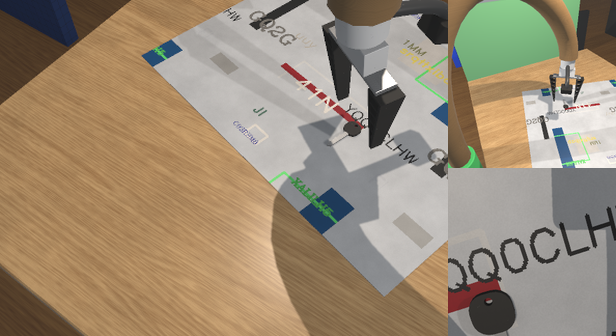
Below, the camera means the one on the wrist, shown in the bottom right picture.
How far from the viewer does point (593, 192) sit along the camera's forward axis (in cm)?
13.9

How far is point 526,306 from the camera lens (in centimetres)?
14.9

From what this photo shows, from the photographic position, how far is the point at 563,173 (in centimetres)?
13.6

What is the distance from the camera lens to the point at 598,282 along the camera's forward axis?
0.149 metres

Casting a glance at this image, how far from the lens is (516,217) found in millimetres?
139

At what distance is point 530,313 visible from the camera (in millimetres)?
151

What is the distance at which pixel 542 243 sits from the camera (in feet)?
0.468

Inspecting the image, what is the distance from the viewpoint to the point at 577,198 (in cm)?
13.9

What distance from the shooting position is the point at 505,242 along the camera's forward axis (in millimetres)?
141
